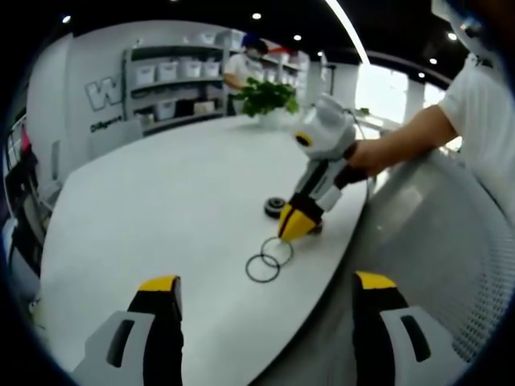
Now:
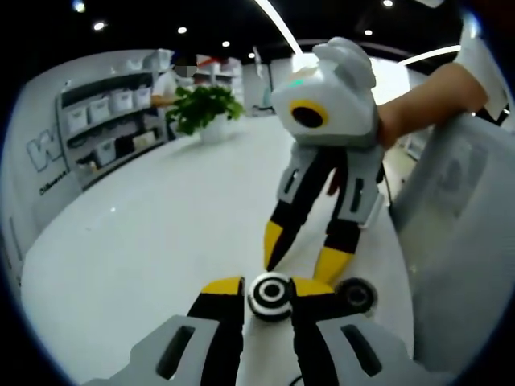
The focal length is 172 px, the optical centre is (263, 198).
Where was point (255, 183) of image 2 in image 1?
[289, 163]
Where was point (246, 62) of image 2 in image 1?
[314, 59]
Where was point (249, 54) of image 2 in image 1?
[319, 52]
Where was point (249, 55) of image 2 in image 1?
[318, 53]
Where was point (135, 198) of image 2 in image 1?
[203, 151]
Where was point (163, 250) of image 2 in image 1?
[224, 181]
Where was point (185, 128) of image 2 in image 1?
[248, 111]
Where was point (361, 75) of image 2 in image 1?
[337, 119]
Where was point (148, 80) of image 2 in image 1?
[217, 55]
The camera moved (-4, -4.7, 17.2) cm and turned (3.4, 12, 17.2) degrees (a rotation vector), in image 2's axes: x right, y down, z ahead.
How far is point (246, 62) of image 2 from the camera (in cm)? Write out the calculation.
Same point in image 1: (314, 59)
Lens distortion: too large to triangulate
Depth by eye ≈ 381.4 cm
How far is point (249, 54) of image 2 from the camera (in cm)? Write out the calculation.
Same point in image 1: (319, 52)
Lens distortion: too large to triangulate
Depth by eye ≈ 360.5 cm
